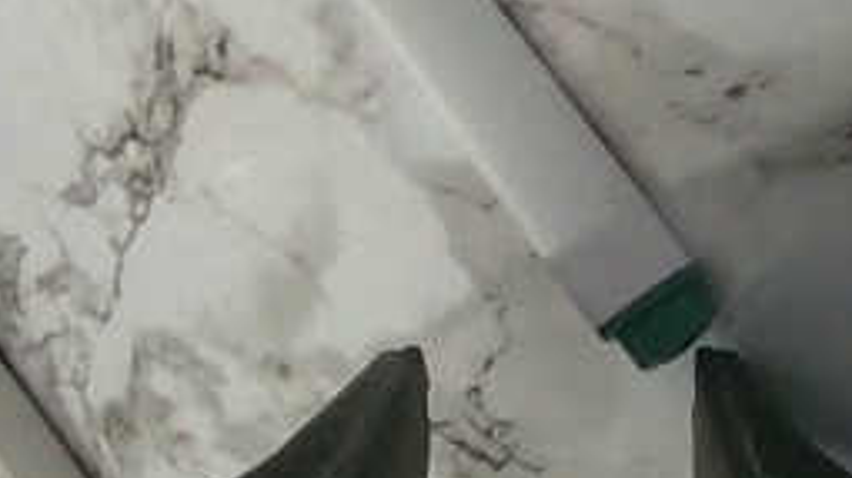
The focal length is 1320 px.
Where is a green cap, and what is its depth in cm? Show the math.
Pixel: (676, 312)
Opposite edges: (626, 350), (710, 290)
Size in pixels = √((710 - 626)² + (350 - 290)²) = 103 px
True size ≈ 1.2 cm
Distance from the camera = focal length · true size / size in pixels = 1320 · 1.2 / 103 = 15.4 cm
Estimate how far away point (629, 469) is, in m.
0.173
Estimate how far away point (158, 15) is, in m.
0.221
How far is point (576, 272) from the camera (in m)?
0.155
